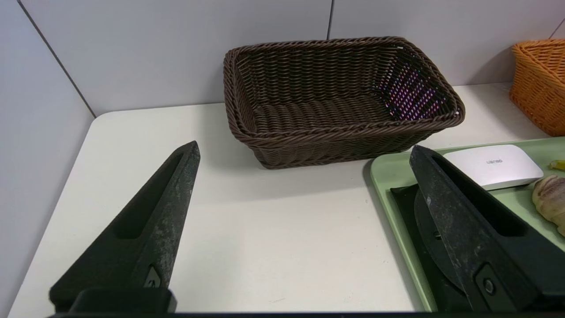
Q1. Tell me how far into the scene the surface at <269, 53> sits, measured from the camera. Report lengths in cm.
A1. roughly 43.2 centimetres

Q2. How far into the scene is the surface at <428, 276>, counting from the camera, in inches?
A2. roughly 12.0 inches

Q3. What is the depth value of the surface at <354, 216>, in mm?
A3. roughly 366 millimetres

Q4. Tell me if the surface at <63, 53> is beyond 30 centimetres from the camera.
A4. yes

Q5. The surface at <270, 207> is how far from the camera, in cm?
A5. roughly 37.4 centimetres

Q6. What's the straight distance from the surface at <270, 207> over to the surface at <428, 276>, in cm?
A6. roughly 19.8 centimetres

